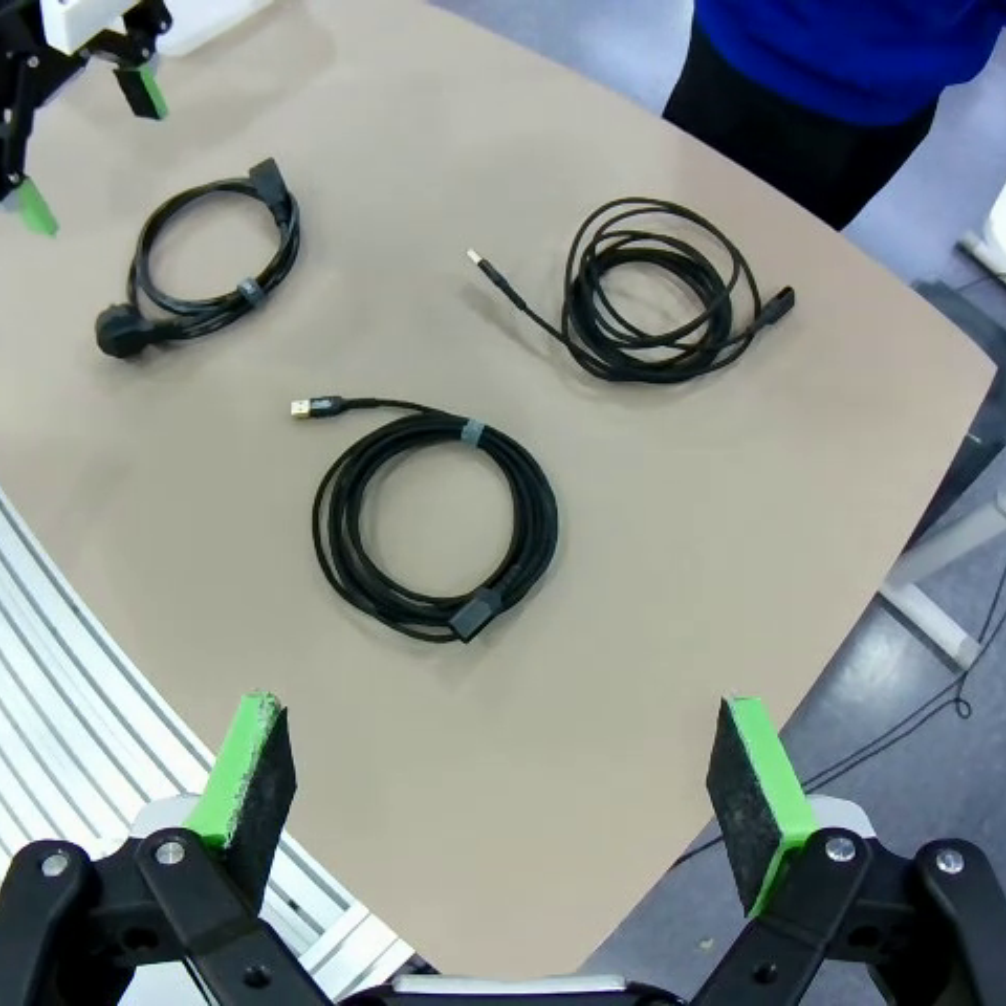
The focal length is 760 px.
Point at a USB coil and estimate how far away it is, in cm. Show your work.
Location: (436, 522)
Edges: (312, 515), (557, 527)
Size in pixels = √((557 − 312)² + (527 − 515)²) = 245 px
True size ≈ 15.5 cm
Distance = focal length × true size / size in pixels = 760 × 15.5 / 245 = 48.1 cm
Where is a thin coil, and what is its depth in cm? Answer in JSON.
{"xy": [654, 286], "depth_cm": 52.7}
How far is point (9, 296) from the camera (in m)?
0.550
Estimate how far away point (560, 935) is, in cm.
39.6
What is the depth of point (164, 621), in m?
0.460
